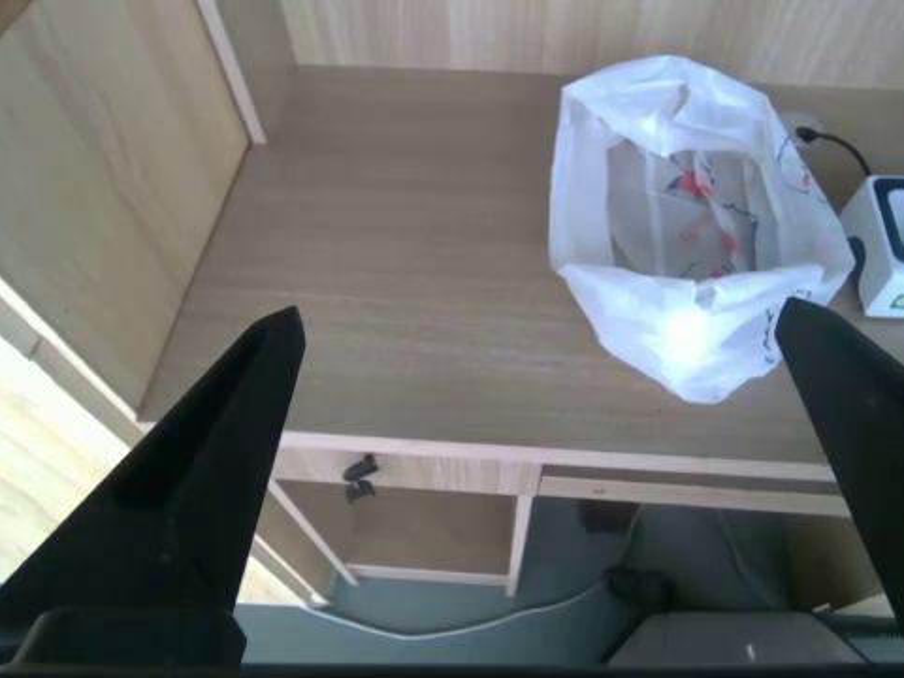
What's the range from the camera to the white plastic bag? 601 mm.
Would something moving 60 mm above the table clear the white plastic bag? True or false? False.
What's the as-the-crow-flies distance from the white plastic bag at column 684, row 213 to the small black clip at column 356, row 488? 396 mm.
